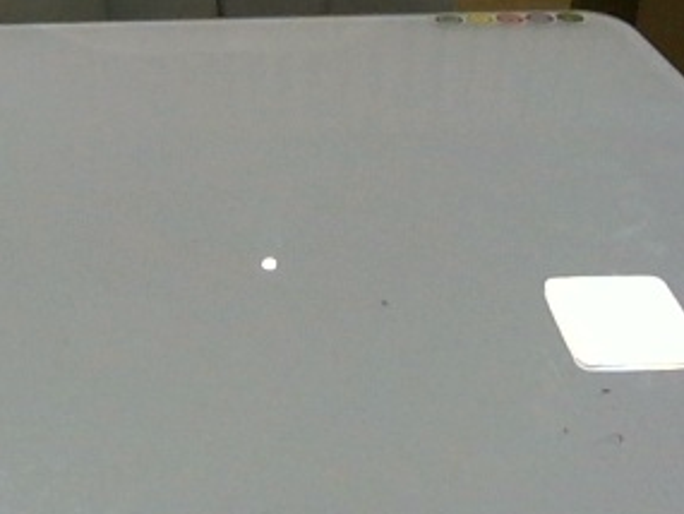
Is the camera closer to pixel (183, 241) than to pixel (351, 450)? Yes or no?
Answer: No
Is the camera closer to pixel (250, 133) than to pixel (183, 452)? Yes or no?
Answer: No
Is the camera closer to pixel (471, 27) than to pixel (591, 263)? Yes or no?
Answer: No
